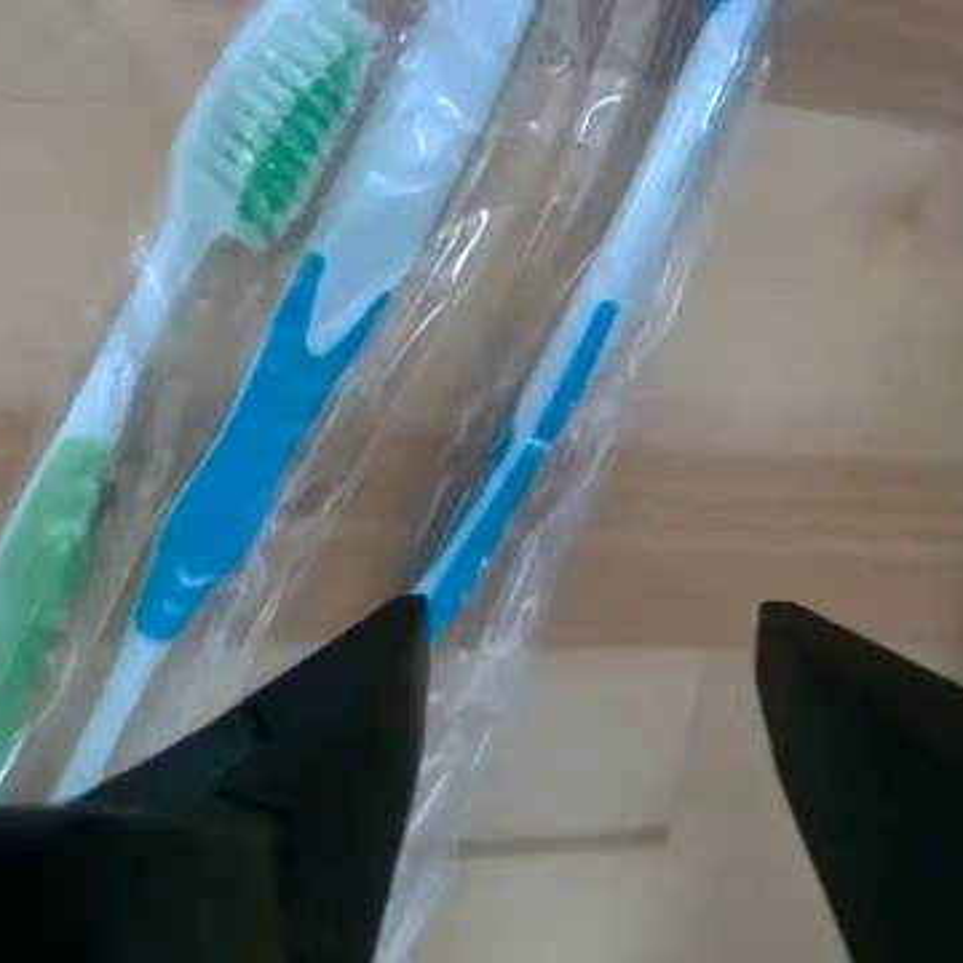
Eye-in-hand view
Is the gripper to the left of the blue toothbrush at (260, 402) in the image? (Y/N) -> N
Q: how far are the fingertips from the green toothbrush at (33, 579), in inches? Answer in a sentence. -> The Euclidean distance from the gripper fingertips to the green toothbrush at (33, 579) is 3.2 inches.
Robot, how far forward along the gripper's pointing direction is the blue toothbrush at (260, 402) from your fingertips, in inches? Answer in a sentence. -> Only counting the approach direction, the blue toothbrush at (260, 402) is forward of the fingertip plane by 1.0 inches.
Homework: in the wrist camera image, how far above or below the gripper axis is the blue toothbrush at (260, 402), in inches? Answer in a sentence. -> Looking through the wrist camera, the vertical separation between the gripper's forward line and the blue toothbrush at (260, 402) is 0.9 inches up.
